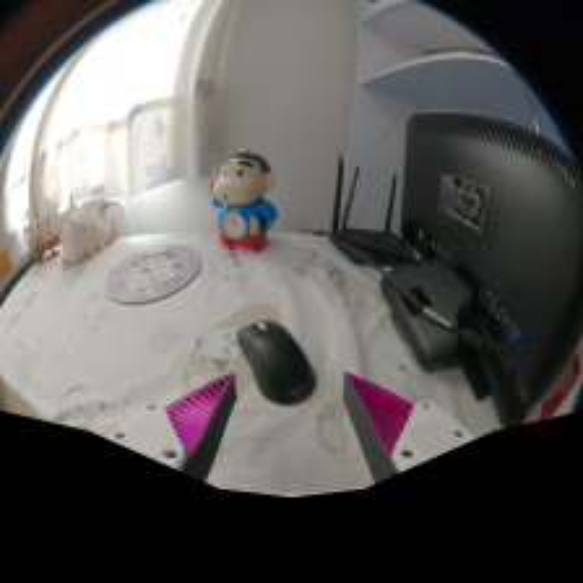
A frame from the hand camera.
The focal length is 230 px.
1. Determine the physical width of the dark computer mouse. (in cm) Roughly is fine. Leave out the unit.
6
2. Work out how far the dark computer mouse is from the camera's viewpoint. (in cm) Roughly is fine. Leave out the unit.
24
